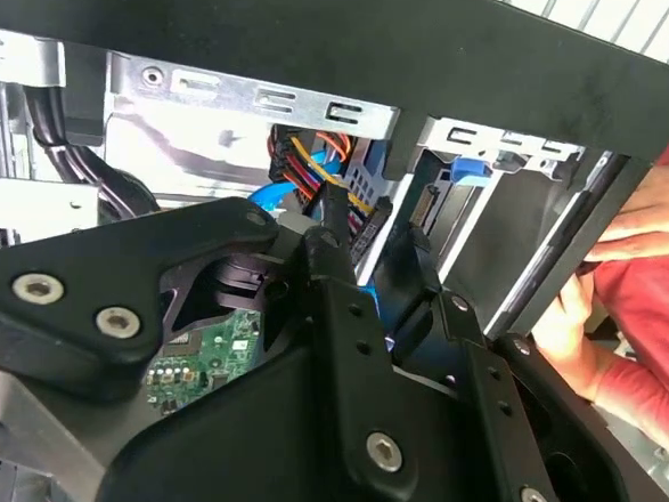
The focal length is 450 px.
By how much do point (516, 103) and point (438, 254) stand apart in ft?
0.279

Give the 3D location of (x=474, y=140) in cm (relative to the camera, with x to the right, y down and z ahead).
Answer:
(5.0, -4.0, 16.3)

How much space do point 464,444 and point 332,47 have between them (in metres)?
0.102

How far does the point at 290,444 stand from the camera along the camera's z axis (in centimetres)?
6.6

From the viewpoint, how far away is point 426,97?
0.141m

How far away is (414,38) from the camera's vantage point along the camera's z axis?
0.421 feet

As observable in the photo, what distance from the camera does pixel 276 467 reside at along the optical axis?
0.203 feet

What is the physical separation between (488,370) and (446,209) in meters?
0.118

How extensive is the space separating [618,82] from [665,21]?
0.302m

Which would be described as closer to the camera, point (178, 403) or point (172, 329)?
point (172, 329)

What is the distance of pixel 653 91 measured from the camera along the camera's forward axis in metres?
0.171

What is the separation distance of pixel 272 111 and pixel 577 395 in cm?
10.9

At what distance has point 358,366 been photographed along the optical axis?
0.076 metres

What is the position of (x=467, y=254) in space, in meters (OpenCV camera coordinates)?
(0.086, 0.003, 0.290)

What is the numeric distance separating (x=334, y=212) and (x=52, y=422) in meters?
0.094

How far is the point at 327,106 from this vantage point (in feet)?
0.446

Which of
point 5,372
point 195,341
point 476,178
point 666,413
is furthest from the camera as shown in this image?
point 666,413

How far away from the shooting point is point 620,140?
18.1cm

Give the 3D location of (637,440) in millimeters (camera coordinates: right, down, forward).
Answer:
(1416, 887, 2074)

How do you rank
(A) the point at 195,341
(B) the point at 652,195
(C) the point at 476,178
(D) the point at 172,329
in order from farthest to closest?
(B) the point at 652,195 → (A) the point at 195,341 → (C) the point at 476,178 → (D) the point at 172,329

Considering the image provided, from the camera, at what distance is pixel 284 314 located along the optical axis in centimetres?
10.7

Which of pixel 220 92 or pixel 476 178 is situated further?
pixel 476 178
